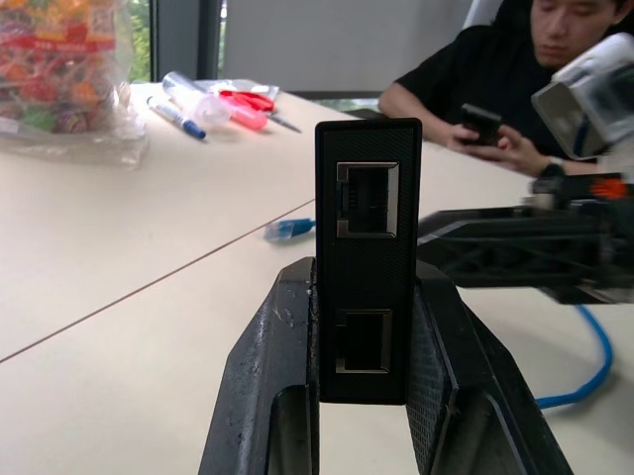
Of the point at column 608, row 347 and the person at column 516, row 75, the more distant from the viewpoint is the person at column 516, row 75.
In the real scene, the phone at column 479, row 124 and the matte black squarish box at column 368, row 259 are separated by 30.0 inches, point to point.
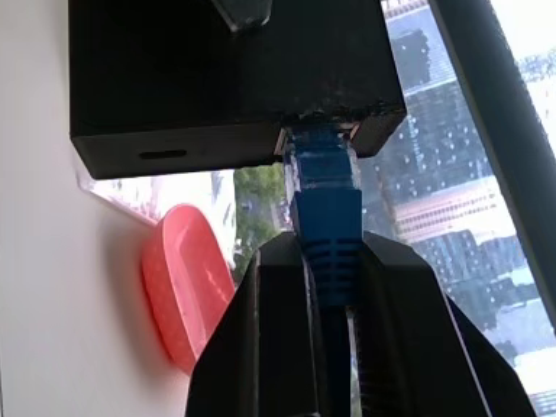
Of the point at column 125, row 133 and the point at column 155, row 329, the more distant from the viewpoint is the point at column 155, row 329.
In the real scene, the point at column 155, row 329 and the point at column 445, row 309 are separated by 17.3 inches, point to point.
